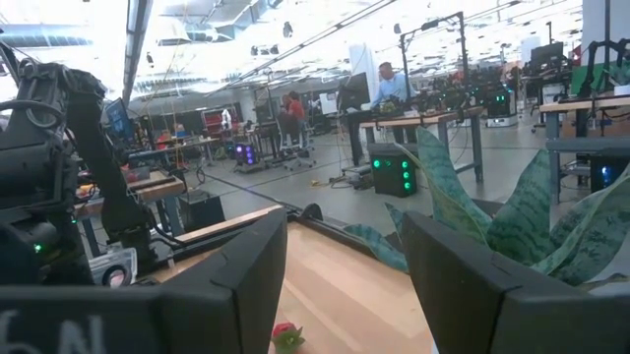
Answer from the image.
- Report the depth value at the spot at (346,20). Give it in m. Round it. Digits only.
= 4.9
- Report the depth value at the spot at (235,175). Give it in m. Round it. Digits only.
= 5.3
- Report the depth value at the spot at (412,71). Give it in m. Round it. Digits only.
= 4.3
